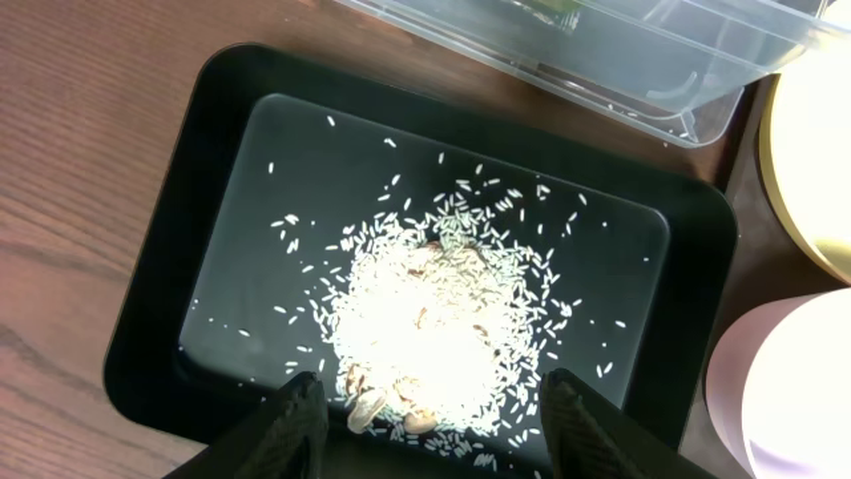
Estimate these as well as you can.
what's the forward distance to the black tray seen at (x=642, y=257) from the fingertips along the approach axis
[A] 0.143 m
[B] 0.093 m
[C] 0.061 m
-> [A]
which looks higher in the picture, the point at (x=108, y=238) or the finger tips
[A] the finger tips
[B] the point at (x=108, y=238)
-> [B]
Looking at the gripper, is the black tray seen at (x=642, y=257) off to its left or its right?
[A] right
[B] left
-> [A]
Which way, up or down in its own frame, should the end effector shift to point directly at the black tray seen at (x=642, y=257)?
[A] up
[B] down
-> [B]
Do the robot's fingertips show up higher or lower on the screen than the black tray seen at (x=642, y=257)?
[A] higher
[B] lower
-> [B]
